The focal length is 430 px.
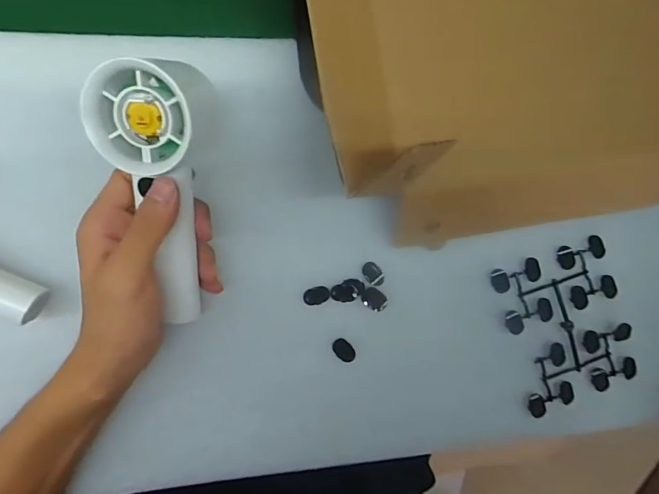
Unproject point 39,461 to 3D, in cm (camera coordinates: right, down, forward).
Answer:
(-16.2, 11.9, 23.5)

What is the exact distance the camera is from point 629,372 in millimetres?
362

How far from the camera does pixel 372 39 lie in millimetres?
283

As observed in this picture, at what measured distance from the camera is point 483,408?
1.130 feet

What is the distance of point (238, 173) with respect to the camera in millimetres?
315

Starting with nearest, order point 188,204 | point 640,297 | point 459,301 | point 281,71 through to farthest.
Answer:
point 188,204 < point 281,71 < point 459,301 < point 640,297

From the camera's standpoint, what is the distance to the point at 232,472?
31.4 centimetres

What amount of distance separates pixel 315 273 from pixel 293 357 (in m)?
0.065

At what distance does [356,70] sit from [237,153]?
0.333ft

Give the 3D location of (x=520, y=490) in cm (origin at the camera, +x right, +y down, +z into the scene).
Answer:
(19.2, 24.5, 43.5)

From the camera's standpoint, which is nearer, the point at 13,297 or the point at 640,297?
the point at 13,297

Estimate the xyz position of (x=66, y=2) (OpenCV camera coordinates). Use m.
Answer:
(-0.245, -0.227, 0.395)

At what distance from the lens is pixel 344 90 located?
10.63 inches

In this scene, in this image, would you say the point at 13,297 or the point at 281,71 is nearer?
the point at 13,297

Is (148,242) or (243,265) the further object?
(243,265)

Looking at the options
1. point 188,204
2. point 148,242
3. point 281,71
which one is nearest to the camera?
point 148,242

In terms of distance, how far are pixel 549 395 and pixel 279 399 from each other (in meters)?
0.215

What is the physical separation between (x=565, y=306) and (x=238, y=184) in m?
0.273

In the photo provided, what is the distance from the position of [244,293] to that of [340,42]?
18.5 centimetres

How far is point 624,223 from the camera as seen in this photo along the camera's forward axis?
13.31 inches

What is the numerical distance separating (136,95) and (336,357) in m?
0.218

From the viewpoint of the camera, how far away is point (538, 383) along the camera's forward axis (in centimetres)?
34.5

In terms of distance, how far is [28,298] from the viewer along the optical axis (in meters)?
0.264
